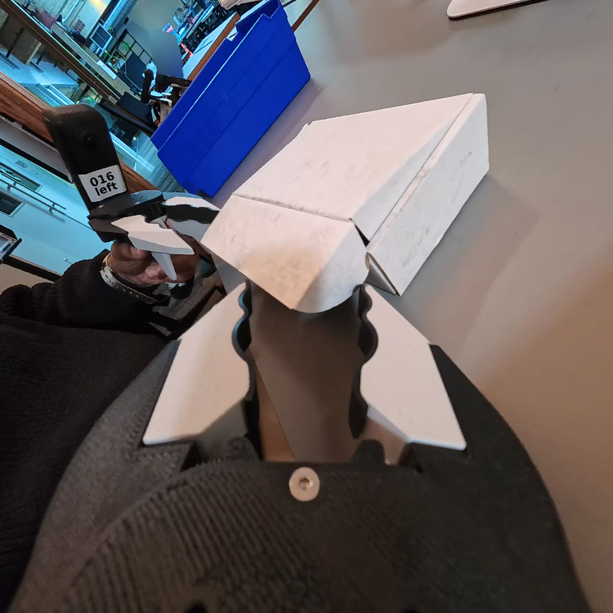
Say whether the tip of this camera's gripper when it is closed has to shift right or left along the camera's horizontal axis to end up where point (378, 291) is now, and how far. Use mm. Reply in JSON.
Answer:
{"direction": "right", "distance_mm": 50}

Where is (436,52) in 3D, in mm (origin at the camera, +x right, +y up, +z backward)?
(133, 260, -262)

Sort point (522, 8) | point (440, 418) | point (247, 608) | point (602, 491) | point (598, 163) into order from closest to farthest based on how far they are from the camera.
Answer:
point (247, 608) < point (440, 418) < point (602, 491) < point (598, 163) < point (522, 8)

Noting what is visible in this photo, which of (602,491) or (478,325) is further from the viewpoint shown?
(478,325)

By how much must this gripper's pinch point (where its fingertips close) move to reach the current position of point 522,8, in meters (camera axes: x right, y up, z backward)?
(0.184, 0.238, -0.066)

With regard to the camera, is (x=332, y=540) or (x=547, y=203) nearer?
(x=332, y=540)

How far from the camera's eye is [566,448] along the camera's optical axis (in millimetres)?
103

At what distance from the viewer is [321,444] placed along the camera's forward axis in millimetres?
162

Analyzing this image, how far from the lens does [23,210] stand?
3.539 metres

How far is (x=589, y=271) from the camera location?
0.122 meters

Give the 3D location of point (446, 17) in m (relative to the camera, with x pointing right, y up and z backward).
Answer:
(0.152, 0.314, -0.280)

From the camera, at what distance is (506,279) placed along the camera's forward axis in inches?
5.54

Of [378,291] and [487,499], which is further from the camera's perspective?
[378,291]

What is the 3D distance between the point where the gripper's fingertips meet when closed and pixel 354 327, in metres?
0.055

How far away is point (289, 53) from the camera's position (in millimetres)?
398

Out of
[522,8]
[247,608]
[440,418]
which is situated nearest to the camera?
[247,608]

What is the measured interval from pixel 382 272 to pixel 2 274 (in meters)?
2.840

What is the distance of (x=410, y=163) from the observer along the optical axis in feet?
0.428

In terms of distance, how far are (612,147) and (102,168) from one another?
397mm

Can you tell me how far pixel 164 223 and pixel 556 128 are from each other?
345mm

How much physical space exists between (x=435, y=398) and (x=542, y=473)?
0.081 meters

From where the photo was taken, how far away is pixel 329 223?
13.1 cm

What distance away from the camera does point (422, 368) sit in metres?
0.080

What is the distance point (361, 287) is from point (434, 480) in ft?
0.302

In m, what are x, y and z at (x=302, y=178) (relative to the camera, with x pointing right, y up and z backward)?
(-0.002, 0.084, -0.170)

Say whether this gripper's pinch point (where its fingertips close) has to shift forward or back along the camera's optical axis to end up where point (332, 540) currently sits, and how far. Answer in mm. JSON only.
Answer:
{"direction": "back", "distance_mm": 110}

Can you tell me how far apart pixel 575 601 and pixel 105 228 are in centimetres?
32.3
